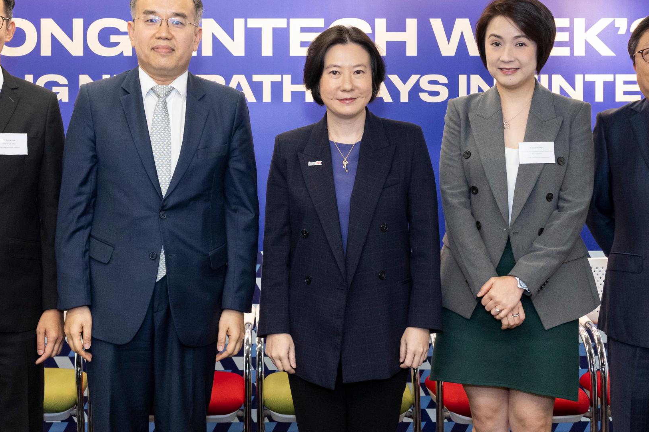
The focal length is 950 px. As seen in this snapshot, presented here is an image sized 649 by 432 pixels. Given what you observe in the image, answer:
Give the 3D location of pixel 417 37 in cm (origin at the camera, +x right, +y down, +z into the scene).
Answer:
(49, -96, 526)

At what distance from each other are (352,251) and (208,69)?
2.59m

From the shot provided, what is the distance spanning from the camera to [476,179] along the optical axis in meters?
2.91

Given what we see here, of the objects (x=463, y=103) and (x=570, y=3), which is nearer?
(x=463, y=103)

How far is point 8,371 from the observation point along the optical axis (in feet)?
9.06

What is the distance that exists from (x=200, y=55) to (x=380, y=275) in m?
2.66

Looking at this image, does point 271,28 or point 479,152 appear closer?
point 479,152

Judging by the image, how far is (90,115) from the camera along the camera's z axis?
2755 mm

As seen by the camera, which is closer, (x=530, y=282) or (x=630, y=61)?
(x=530, y=282)

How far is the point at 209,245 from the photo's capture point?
2.79m

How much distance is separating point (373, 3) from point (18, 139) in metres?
2.90

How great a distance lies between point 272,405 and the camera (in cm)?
391

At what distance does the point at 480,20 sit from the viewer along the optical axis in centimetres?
293

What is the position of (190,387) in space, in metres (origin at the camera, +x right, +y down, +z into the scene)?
(-0.41, 0.52, 2.85)

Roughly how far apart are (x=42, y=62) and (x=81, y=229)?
2587 mm

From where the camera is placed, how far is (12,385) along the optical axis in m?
2.77

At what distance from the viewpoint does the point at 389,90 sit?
5230mm

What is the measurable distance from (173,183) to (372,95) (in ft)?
2.12

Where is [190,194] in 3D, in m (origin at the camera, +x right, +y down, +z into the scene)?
(-0.39, -0.06, 2.76)

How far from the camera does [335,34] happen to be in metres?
2.83

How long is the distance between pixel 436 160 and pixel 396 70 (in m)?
0.54
